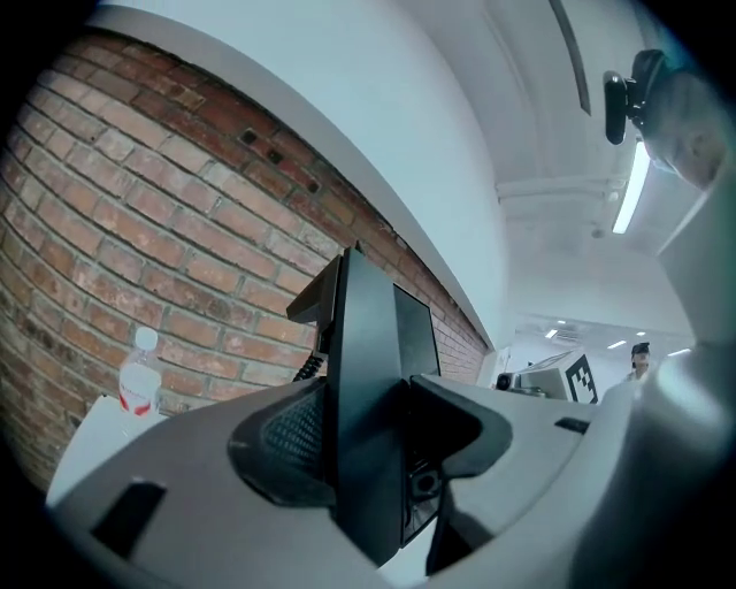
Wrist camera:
what is distance of pixel <262, 270> to the camera
Use inches. 13.5
Range to pixel <319, 412> (inches)? 3.4
Report the depth value at pixel <449, 295>. Use inches. 40.0
If I'm looking through this camera, how far away is pixel <472, 319> (inches)? 47.6
Distance, pixel <472, 319> to pixel <284, 155> (inches)? 56.1
From this vantage point, how far off is pixel <309, 245> (inches)? 16.2
How far does pixel <273, 287> lie from the point of view of this shot (inches)? 14.2
Need depth of pixel <284, 155> from the camera. Use inches. 13.0
